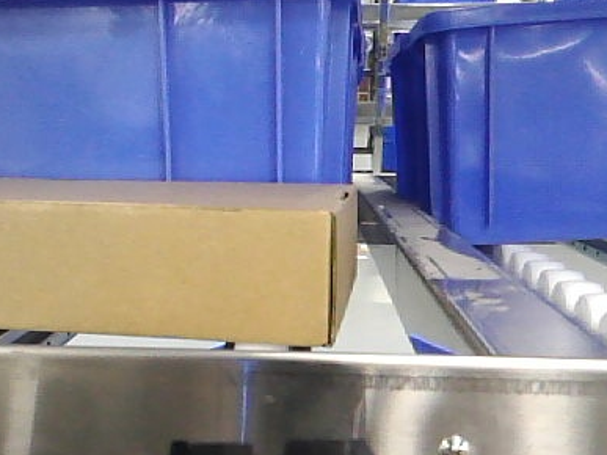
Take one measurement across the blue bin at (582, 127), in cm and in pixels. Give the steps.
Physical span ≈ 17.3 cm
Endpoints: (574, 2), (589, 235)
Span in the image = √((589 - 574)² + (235 - 2)²) = 233 px
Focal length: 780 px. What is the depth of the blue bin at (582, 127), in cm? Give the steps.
Distance from the camera = focal length · physical span / span in the image = 780 · 17.3 / 233 = 57.9 cm
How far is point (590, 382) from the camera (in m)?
0.220
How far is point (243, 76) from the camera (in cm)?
48.1
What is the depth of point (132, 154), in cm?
50.2
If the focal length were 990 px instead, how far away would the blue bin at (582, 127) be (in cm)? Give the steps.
Distance from the camera = focal length · physical span / span in the image = 990 · 17.3 / 233 = 73.5 cm
